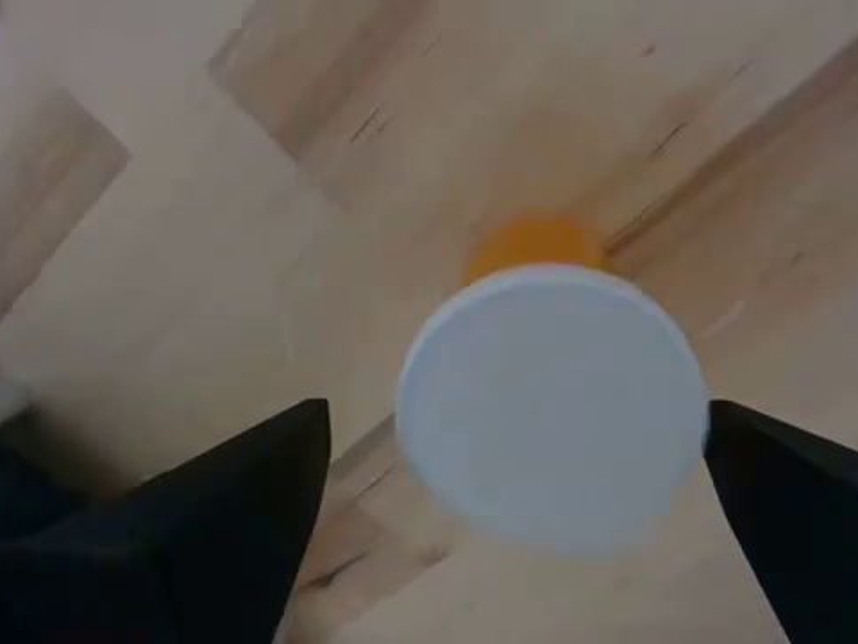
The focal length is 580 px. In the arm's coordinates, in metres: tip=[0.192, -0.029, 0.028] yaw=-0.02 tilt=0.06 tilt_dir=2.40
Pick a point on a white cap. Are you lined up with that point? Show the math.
White cap: at (555, 396)
Spot straight below the gripper: (527, 429)
Offset right in the image ≈ 0.003 m
Offset up in the image ≈ 0.017 m
Image right, in the arm's axes = (cos(yaw), sin(yaw)) = (cos(-0.02), sin(-0.02)) = (1.000, -0.020)
Image up, in the arm's axes = (-sin(yaw), cos(yaw)) = (0.020, 1.000)
Move = offset right × image right + offset up × image up = 0.003 × (1.000, -0.020) + 0.017 × (0.020, 1.000) = (0.003, 0.017) m
Goal = tip + move = (0.192, -0.029) + (0.003, 0.017) = (0.195, -0.012) m
Length of the move = √(0.003² + 0.017²) = 0.017 m
Lined up (within 0.02 m)? 0.017 < 0.02, so yes
